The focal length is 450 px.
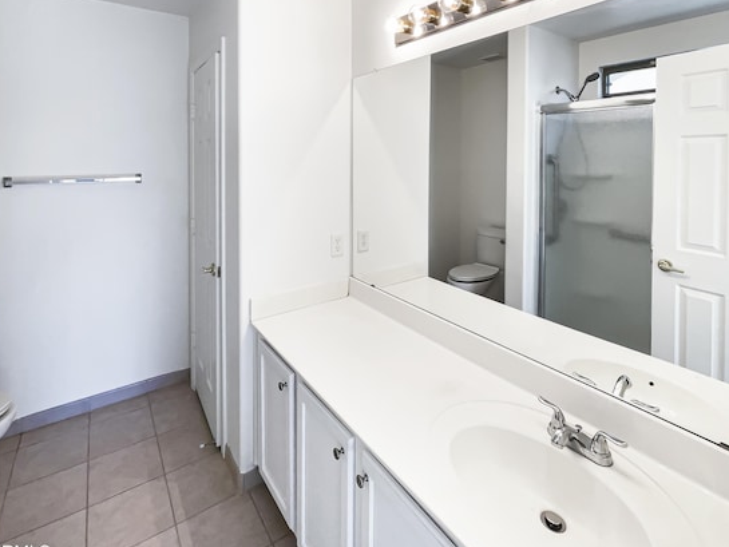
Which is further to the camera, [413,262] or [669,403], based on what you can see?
[413,262]

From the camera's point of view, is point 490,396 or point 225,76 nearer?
point 490,396

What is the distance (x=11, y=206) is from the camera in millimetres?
2313

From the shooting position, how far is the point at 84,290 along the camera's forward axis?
2.58 meters

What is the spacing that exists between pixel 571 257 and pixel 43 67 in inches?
105

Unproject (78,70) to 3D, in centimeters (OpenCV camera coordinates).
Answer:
(-152, -109, 237)

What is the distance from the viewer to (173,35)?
103 inches

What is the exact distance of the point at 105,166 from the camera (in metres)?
2.51

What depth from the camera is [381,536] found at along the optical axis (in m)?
1.09

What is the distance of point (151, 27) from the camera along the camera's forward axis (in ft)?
8.32

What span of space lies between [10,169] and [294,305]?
5.36 feet

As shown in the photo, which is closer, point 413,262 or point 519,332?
point 519,332

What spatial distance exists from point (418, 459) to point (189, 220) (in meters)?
2.31

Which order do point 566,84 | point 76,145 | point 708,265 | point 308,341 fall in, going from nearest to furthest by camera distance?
point 708,265 → point 566,84 → point 308,341 → point 76,145

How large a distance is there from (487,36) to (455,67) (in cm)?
17

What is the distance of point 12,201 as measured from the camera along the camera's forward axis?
7.58 feet

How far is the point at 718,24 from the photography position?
2.95 ft

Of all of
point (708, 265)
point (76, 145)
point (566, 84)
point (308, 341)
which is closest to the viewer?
point (708, 265)

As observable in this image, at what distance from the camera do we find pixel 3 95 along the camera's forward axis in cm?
220

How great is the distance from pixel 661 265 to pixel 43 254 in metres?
2.80

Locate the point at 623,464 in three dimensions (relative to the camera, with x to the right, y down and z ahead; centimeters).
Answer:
(57, 42, 99)

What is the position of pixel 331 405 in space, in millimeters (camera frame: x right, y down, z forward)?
(-93, 370, 1266)

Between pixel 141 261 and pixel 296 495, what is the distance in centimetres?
180
